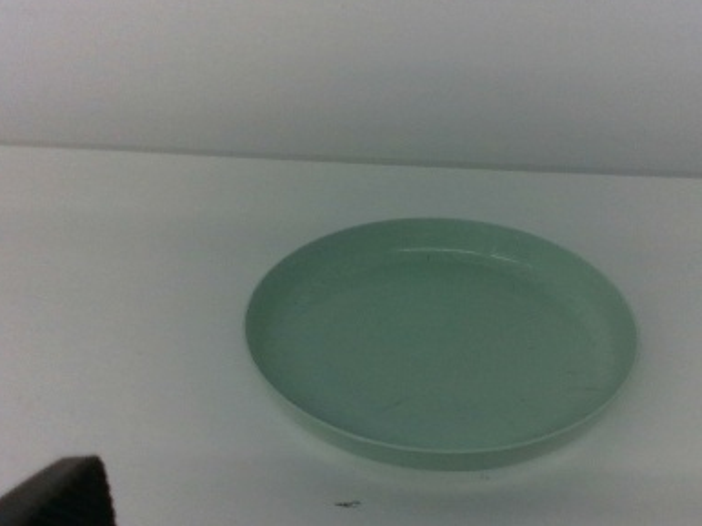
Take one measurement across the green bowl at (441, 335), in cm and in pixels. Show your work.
True span ≈ 18.9 cm
Edges: (248, 343), (635, 343)
Apparent span = 635 - 248 = 387 px
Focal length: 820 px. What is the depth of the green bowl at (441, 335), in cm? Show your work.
Distance from the camera = focal length · true span / apparent span = 820 · 18.9 / 387 = 40.0 cm
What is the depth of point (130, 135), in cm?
62.9
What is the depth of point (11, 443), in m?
0.342
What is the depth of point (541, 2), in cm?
56.4
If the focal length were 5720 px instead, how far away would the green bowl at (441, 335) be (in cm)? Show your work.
Distance from the camera = focal length · true span / apparent span = 5720 · 18.9 / 387 = 279.3 cm
